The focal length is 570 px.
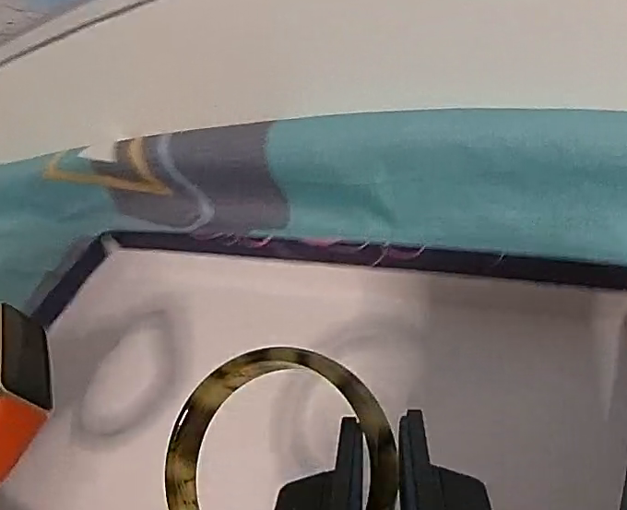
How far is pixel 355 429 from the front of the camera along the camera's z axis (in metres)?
0.112

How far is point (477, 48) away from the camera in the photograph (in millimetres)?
253

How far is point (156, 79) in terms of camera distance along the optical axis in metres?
0.358

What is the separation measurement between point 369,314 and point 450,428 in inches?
2.71

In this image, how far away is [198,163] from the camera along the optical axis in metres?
0.361

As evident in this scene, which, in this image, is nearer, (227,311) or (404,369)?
(404,369)

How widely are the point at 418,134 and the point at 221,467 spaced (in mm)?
187

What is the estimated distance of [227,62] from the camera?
0.324 metres

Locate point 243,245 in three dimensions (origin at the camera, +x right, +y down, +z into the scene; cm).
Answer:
(-3.4, -0.5, 27.8)

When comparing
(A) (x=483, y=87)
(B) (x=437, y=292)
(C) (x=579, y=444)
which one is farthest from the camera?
(A) (x=483, y=87)

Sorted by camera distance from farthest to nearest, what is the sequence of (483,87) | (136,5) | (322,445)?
(136,5), (483,87), (322,445)

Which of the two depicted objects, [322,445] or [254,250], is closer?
[322,445]

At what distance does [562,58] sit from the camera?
23.5 centimetres

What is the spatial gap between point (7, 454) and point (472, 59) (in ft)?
0.846

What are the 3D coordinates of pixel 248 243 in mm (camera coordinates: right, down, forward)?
(-32, -6, 275)

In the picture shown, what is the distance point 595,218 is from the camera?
0.833 feet

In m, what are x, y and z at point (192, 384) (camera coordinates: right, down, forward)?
(-0.057, 0.059, 0.254)

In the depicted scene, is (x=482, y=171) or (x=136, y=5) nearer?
(x=482, y=171)

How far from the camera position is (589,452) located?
0.545 ft

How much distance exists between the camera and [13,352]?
166 mm

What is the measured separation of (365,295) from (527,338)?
0.244ft

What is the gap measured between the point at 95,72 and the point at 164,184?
0.101 m

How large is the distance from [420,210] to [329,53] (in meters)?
0.099
